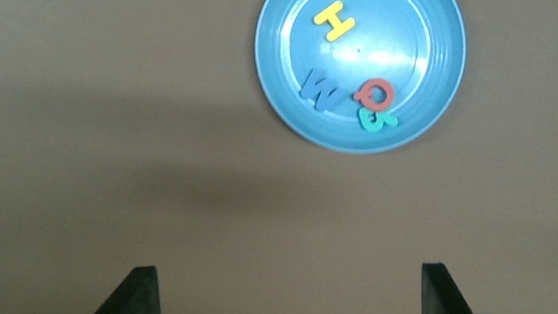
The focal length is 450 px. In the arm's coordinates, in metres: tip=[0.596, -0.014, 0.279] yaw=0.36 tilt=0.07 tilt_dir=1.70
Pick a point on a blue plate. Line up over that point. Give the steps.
Blue plate: at (359, 13)
Going straight down, the gripper lands at: (302, 154)
Error right in the image ~ 0.058 m
Error up in the image ~ 0.137 m
Image right, in the arm's axes = (cos(yaw), sin(yaw)) = (cos(0.36), sin(0.36)) = (0.936, 0.352)
Image up, in the arm's axes = (-sin(yaw), cos(yaw)) = (-0.352, 0.936)
Move = error right * image right + error up * image up = 0.058 * (0.936, 0.352) + 0.137 * (-0.352, 0.936) = (0.006, 0.149) m
New position = tip + move = (0.596, -0.014) + (0.006, 0.149) = (0.602, 0.135) m
Distance to move = sqrt(0.006**2 + 0.149**2) = 0.149 m
Lined up before moving (within 0.02 m)? 0.149 >= 0.02, so no
